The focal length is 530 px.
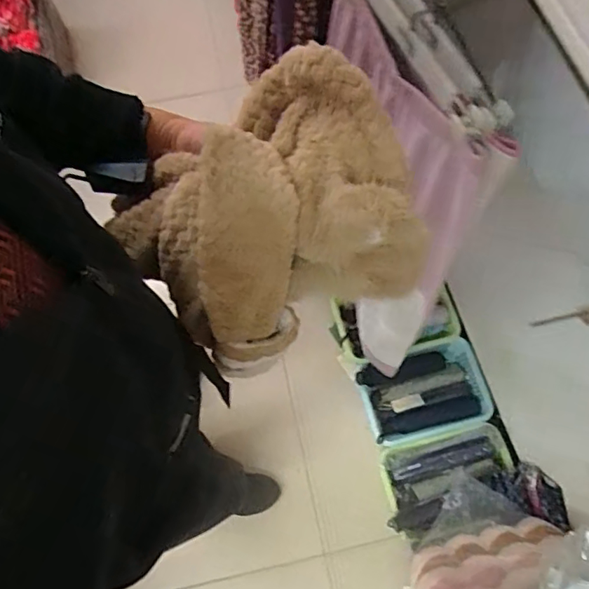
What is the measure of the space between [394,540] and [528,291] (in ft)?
2.400

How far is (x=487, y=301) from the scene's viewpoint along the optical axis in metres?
1.392

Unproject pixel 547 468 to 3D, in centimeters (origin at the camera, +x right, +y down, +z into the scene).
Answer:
(62.7, 43.1, 130.2)

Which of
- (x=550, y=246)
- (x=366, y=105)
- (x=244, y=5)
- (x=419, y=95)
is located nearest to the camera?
(x=366, y=105)

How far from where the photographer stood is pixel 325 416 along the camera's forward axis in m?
1.528

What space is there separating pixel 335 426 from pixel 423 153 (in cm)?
101.5

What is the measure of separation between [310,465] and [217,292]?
3.696ft

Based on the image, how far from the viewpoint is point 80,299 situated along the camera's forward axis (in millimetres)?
323

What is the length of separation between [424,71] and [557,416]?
0.955 metres

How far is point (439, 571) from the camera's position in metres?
1.176

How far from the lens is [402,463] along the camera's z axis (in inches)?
55.82

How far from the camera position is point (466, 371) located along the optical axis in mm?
1523

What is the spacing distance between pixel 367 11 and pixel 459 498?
1.166m

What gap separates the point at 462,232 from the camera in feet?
2.453

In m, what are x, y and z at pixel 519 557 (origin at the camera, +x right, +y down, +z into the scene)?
(0.482, 0.564, 1.129)

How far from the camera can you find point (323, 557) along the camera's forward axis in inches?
56.31

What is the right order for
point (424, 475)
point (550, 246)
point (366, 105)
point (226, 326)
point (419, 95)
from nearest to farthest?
1. point (366, 105)
2. point (226, 326)
3. point (419, 95)
4. point (550, 246)
5. point (424, 475)

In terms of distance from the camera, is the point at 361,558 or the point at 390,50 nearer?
the point at 390,50

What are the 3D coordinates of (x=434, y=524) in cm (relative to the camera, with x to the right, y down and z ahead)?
(36.0, 59.0, 135.4)

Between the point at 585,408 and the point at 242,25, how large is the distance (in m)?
1.495

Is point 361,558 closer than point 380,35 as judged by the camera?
No

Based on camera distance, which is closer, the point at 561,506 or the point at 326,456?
the point at 561,506

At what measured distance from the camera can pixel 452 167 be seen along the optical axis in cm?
62.6
